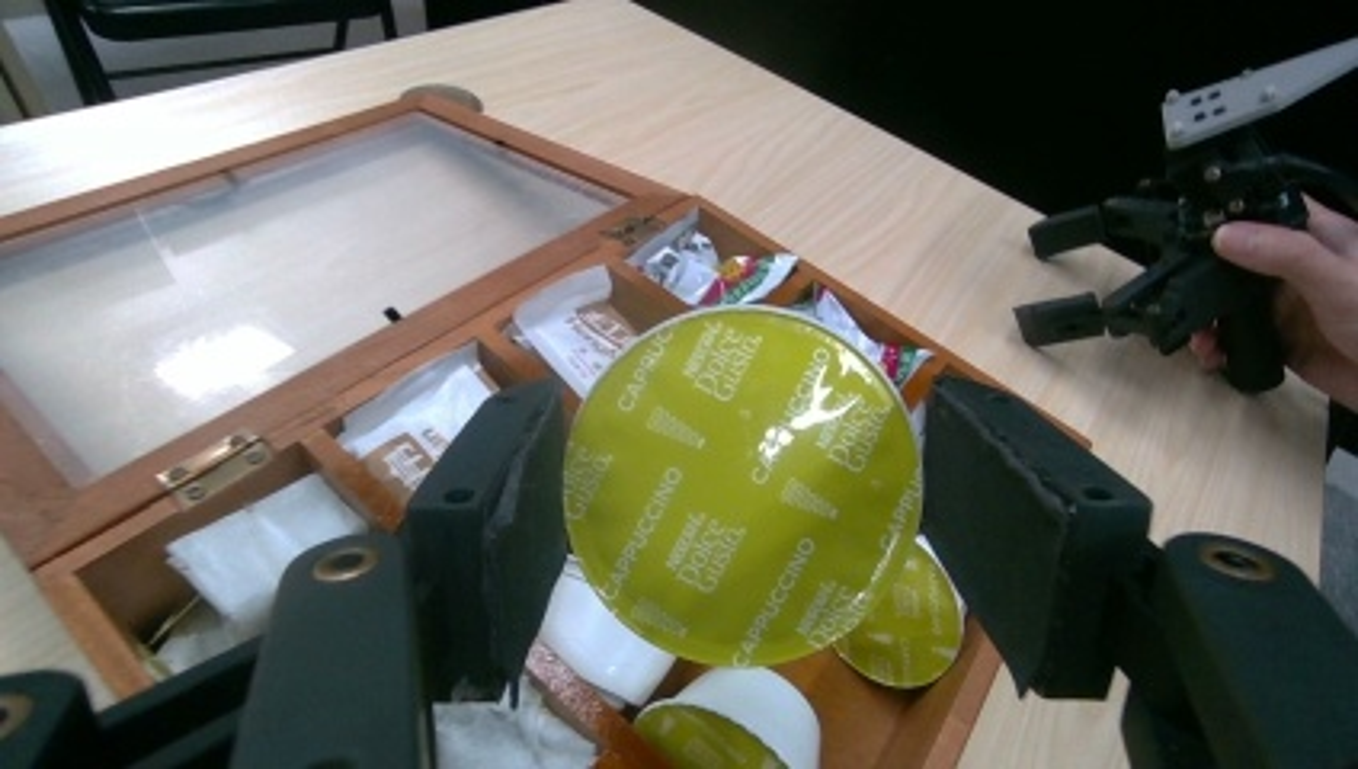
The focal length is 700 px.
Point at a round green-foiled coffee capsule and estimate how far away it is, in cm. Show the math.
Pixel: (738, 482)
Edges: (644, 640), (831, 333)
Size in pixels = √((831 − 644)² + (640 − 333)²) = 359 px
Real size ≈ 5.0 cm
Distance = focal length × real size / size in pixels = 700 × 5.0 / 359 = 9.7 cm
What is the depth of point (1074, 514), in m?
0.07
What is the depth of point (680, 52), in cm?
54.8
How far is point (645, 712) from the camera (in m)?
0.17
